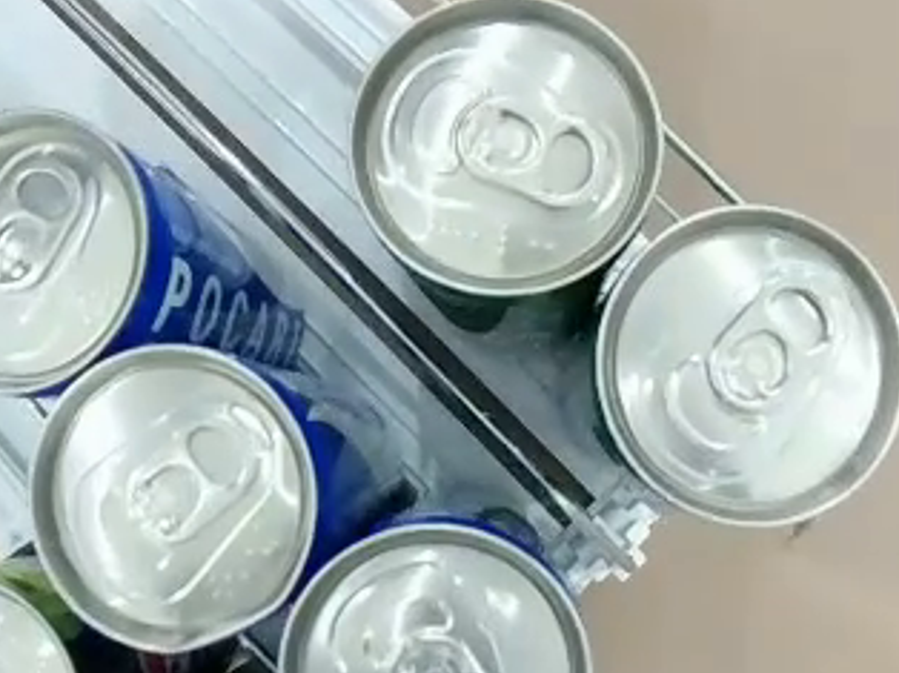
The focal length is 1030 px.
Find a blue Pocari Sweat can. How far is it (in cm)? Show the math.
Pixel: (198, 479)
Opposite edges: (92, 370), (294, 589)
Apparent size = √((294 − 92)² + (589 − 370)²) = 298 px
Real size ≈ 5.1 cm
Distance from the camera = focal length × real size ÷ apparent size = 1030 × 5.1 ÷ 298 = 17.6 cm
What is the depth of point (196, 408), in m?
0.171
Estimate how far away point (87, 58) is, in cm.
31.3
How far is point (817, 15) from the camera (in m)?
0.290
